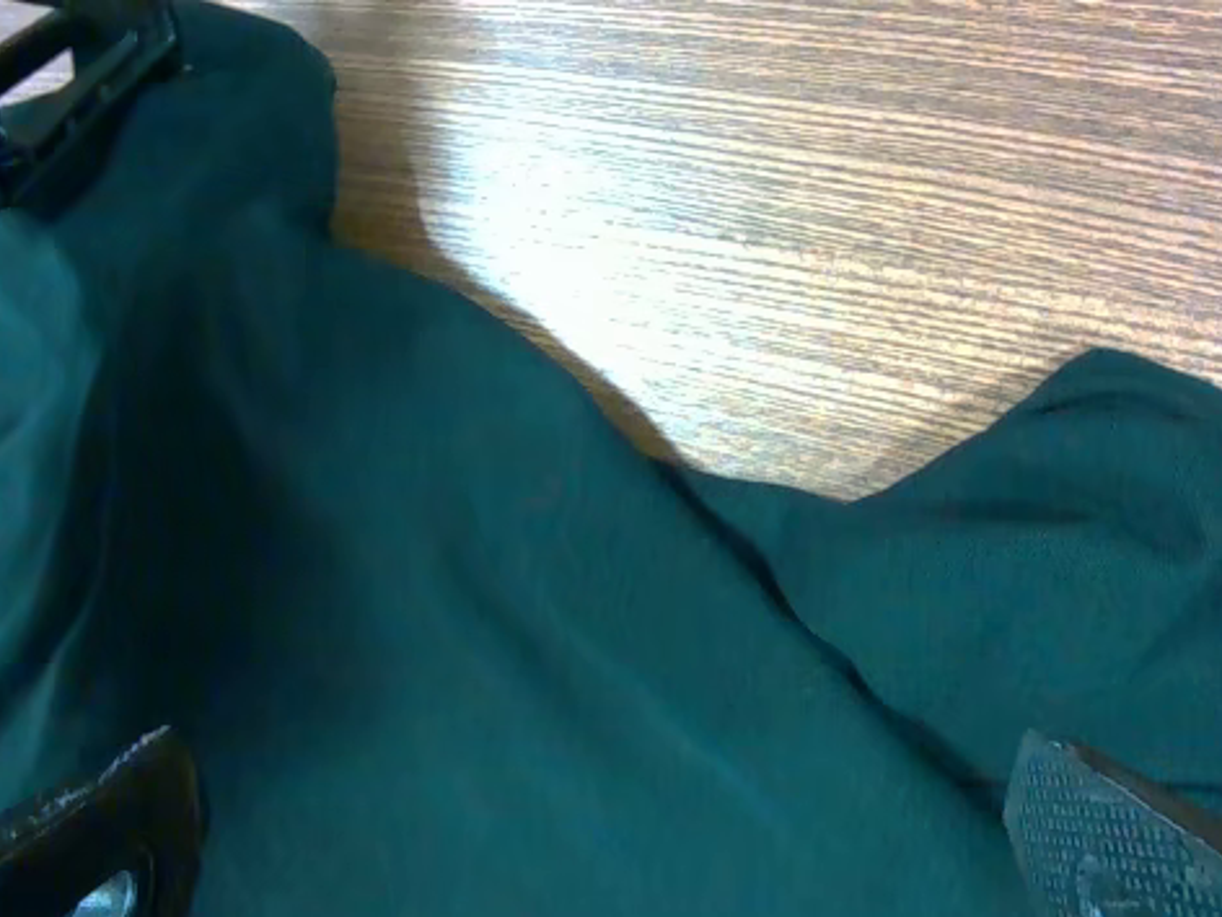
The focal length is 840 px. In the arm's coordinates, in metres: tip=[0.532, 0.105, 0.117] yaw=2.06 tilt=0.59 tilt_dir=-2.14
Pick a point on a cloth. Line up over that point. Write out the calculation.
Cloth: at (578, 687)
Going straight down, the gripper lands at: (779, 642)
Error right in the image ≈ -0.056 m
Error up in the image ≈ -0.016 m
Image right, in the arm's axes = (cos(yaw), sin(yaw)) = (cos(2.06), sin(2.06)) = (-0.470, 0.883)
Image up, in the arm's axes = (-sin(yaw), cos(yaw)) = (-0.883, -0.470)
Move = error right × image right + error up × image up = -0.056 × (-0.470, 0.883) + (-0.016) × (-0.883, -0.470) = (0.040, -0.042) m
New position = tip + move = (0.532, 0.105) + (0.040, -0.042) = (0.572, 0.063) m
Length of the move = √(0.040² + (-0.042)²) = 0.058 m
Lined up before the move (within 0.02 m)? 0.058 ≥ 0.02, so no
